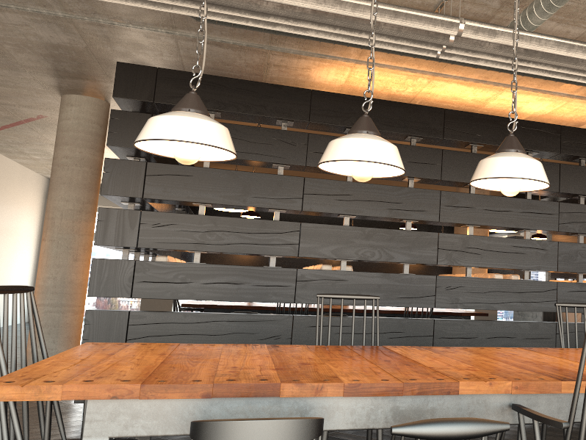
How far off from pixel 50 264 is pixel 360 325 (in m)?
3.97

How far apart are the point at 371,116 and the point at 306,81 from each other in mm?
1148

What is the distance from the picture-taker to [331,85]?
6360 mm

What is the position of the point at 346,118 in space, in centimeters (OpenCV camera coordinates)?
(47, -89, 541)

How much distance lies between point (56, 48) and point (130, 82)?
4.57ft

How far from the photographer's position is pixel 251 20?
13.5 ft

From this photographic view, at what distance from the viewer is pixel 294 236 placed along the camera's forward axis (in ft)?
17.3

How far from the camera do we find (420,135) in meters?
5.45

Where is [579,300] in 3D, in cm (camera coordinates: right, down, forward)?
(270, 79, 542)

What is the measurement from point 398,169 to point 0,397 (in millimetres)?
1539

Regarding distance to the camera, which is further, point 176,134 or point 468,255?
point 468,255

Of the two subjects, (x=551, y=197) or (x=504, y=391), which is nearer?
(x=504, y=391)

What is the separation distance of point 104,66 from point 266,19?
3.11 m

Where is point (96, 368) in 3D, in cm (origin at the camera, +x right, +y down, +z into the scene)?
(-59, 46, 215)

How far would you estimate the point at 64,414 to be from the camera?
534 cm

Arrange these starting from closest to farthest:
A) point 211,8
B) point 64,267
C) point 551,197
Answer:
point 211,8 → point 64,267 → point 551,197

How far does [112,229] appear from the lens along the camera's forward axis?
5.19 meters

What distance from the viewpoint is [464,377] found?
6.55 feet

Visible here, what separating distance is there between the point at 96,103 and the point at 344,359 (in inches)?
245

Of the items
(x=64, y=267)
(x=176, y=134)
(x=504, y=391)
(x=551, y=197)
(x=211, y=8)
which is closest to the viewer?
(x=504, y=391)

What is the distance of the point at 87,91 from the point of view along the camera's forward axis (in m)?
7.65

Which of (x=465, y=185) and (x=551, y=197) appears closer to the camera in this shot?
(x=465, y=185)

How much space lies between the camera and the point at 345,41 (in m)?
4.18
